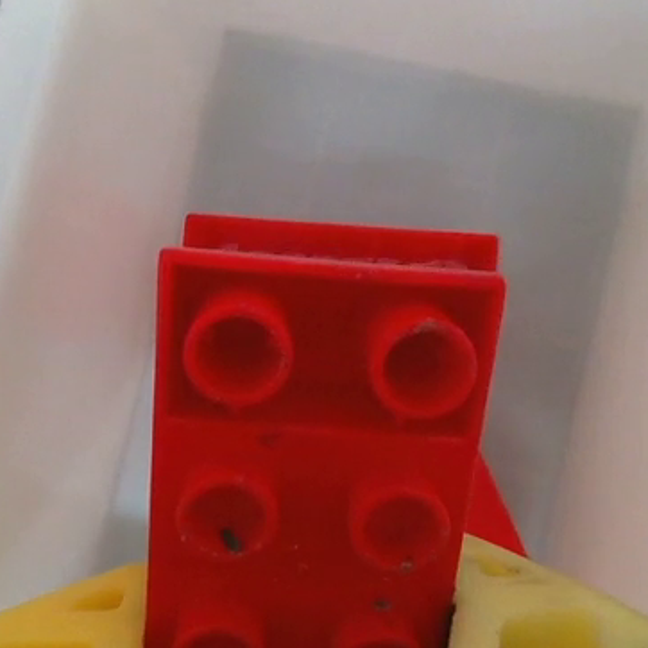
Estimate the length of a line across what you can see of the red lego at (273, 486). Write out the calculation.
True size ≈ 2.9 cm
Edges: (153, 482), (469, 495)
Apparent size = √((469 − 153)² + (495 − 482)²) = 316 px
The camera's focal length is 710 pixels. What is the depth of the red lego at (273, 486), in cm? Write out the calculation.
Distance from the camera = focal length × true size ÷ apparent size = 710 × 2.9 ÷ 316 = 6.5 cm
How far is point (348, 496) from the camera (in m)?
0.065
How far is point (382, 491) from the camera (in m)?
0.063
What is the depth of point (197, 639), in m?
0.067
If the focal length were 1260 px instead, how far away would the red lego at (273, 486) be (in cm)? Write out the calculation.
Distance from the camera = focal length × true size ÷ apparent size = 1260 × 2.9 ÷ 316 = 11.6 cm
